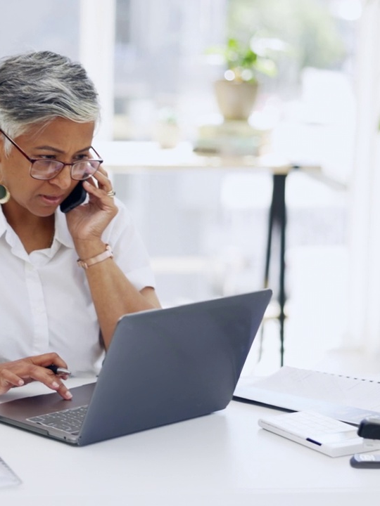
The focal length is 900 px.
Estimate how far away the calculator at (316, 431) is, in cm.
137.1
